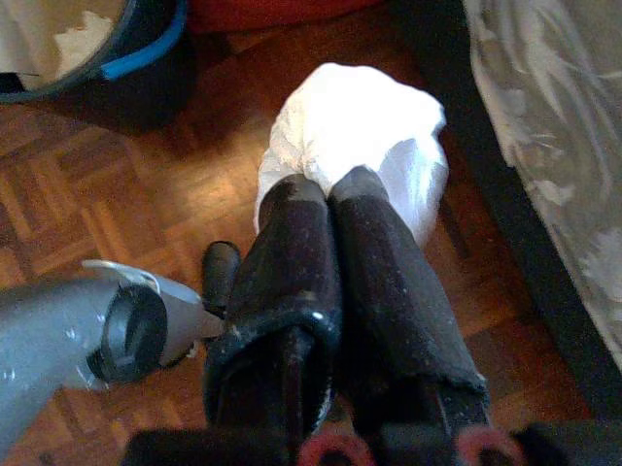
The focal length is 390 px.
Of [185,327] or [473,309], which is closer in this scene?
[185,327]

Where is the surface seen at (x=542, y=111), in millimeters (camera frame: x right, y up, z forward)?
(225, 119, 371)

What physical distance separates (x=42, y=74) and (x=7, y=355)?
17.99 inches

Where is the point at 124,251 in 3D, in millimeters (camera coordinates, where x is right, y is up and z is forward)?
(-325, -32, 684)

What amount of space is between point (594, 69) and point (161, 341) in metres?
0.424

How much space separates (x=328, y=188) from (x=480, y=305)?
673 mm

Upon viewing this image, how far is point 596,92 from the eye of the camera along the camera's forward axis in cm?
31.4

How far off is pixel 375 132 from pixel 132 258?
679 mm

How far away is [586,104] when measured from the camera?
1.073 ft

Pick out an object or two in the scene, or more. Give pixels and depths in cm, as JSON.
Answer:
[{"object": "black waste bin", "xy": [117, 58], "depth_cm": 40.7}, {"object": "crumpled white paper wad", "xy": [362, 124], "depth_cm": 9.1}]

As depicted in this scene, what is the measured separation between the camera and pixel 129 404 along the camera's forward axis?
2.218 ft

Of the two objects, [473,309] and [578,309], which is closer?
[578,309]

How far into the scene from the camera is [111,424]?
0.685m

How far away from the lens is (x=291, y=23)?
638 mm

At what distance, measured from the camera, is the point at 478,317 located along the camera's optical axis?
67.0cm

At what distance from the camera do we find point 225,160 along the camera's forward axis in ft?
2.176

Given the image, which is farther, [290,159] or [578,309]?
[578,309]

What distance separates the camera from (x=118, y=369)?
0.300 metres
